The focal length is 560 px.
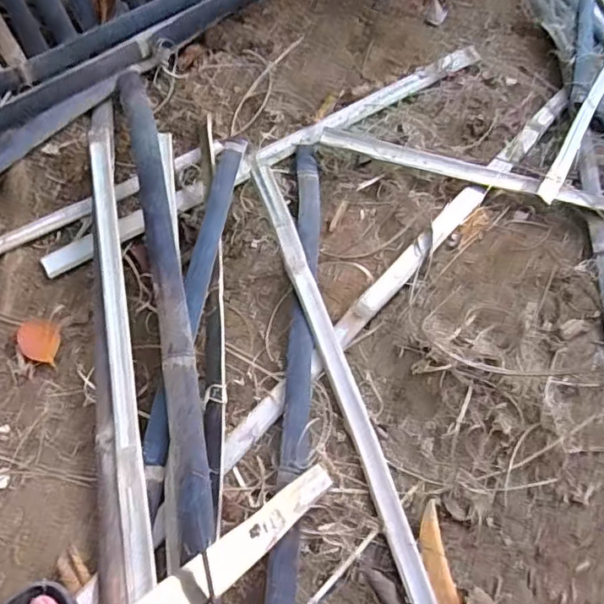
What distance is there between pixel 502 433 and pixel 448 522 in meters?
0.139

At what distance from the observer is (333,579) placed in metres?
0.642

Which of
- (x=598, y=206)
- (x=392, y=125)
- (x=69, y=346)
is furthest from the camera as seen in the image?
(x=392, y=125)

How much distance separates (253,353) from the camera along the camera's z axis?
0.770 m

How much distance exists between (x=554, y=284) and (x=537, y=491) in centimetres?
33.0

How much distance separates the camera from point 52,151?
92.6 cm

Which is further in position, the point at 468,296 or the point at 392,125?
the point at 392,125

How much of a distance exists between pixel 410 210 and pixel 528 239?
19.7cm

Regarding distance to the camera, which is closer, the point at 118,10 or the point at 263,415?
the point at 263,415

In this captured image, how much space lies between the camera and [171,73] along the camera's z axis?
1.035m

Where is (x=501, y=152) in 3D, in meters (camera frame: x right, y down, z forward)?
(0.351, -0.263, 0.980)

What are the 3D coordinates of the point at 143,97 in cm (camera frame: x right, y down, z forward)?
(-26.5, -34.2, 94.5)

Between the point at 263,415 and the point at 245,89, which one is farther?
the point at 245,89

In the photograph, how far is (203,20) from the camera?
41.97 inches

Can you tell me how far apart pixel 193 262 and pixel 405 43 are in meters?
0.674

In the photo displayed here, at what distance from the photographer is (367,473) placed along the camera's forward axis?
0.685m

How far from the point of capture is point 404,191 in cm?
93.2

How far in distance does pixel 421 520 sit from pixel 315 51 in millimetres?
856

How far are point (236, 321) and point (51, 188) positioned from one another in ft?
1.264

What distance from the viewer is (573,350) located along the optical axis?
804 millimetres

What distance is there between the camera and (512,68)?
1.108 m

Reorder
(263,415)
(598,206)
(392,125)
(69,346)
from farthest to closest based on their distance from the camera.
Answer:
(392,125) > (598,206) > (69,346) > (263,415)

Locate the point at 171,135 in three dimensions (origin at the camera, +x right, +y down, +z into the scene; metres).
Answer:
(-0.221, -0.283, 0.960)
